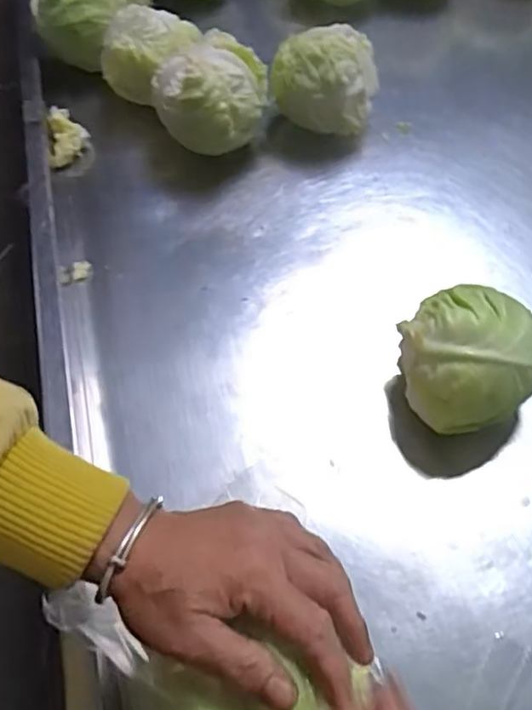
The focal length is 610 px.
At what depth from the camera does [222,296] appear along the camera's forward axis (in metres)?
0.562

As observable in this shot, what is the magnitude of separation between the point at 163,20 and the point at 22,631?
1.060m

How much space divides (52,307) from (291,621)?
0.335 metres

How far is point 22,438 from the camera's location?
1.054 feet

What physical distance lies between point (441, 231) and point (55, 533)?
439 mm

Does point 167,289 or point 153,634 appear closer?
point 153,634

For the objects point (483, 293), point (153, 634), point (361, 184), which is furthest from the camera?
point (361, 184)

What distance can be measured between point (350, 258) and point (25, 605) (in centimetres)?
97.5

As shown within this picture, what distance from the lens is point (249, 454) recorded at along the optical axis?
1.617ft

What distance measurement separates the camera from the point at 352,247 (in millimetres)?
585

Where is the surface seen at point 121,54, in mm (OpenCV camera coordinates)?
(-147, -308, 615)

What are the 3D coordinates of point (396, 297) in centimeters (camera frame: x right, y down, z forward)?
(12.3, -5.5, 56.1)

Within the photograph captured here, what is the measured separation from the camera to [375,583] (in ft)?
1.434

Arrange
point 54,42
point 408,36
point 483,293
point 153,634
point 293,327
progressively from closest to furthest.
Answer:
point 153,634
point 483,293
point 293,327
point 54,42
point 408,36

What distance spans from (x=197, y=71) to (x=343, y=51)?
0.148 metres

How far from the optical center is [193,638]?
299mm

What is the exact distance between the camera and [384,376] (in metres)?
0.545

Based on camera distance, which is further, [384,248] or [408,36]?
[408,36]

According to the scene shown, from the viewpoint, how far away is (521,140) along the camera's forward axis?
63.1cm

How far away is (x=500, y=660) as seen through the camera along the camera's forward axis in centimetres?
40.9

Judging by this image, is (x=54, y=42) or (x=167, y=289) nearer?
(x=167, y=289)

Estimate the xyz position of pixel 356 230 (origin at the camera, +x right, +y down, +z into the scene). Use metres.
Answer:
(0.091, -0.126, 0.597)

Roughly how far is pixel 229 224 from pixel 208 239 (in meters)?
0.026
